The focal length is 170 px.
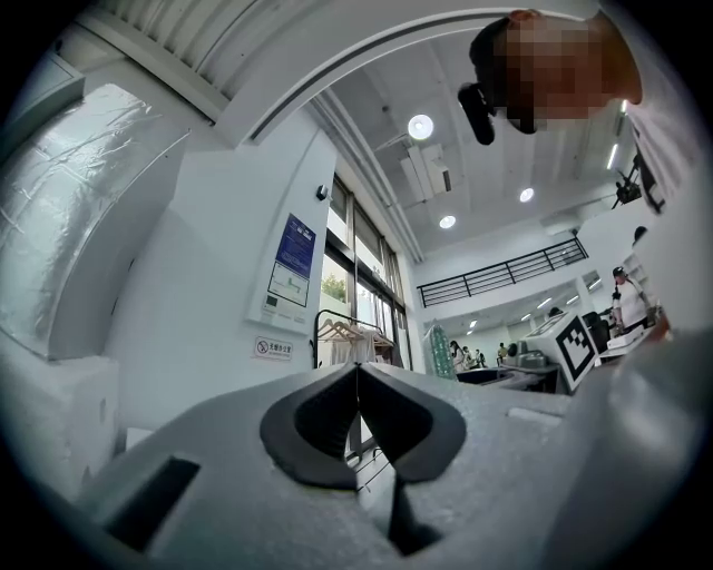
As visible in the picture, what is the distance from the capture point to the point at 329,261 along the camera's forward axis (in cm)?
234.1

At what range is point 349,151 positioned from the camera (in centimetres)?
305.2

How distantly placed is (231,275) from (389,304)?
139.75 inches

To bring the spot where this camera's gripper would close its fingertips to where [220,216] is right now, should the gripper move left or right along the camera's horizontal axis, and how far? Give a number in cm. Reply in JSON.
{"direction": "left", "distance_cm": 76.4}

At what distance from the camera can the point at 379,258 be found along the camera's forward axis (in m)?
4.698

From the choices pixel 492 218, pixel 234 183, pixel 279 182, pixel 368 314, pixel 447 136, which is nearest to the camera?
pixel 234 183

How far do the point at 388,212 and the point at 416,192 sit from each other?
1.148 meters

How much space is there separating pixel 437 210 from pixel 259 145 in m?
5.837

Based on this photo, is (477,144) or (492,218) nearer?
(477,144)

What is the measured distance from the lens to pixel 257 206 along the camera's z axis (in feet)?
3.290

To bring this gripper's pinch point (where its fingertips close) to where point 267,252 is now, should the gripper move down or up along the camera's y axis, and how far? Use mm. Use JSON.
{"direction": "up", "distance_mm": 237}

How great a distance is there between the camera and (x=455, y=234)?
19.923 ft

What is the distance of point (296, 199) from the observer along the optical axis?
4.476 feet

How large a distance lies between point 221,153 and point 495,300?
710.7 cm

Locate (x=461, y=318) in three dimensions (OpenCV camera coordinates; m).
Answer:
(3.862, 1.381, 5.533)

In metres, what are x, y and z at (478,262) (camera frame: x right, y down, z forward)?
(4.524, -0.719, 5.447)

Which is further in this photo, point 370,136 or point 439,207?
point 439,207

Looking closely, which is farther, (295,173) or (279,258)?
(295,173)

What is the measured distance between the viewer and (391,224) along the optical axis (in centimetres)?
500.3

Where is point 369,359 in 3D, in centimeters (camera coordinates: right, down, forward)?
(10.0, 61.3, 125.5)

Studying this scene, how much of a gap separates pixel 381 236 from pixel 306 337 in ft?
15.766

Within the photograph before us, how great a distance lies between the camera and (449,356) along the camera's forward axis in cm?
13.8

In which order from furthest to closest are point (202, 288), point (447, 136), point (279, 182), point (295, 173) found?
point (447, 136) > point (295, 173) > point (279, 182) > point (202, 288)

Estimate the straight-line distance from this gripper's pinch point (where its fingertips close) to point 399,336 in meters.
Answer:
4.337

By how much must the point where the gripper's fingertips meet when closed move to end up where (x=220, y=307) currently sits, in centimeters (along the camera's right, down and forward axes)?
(-66.1, 7.3, 56.3)

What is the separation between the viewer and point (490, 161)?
3.669m

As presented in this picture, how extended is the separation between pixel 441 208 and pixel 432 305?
11.644ft
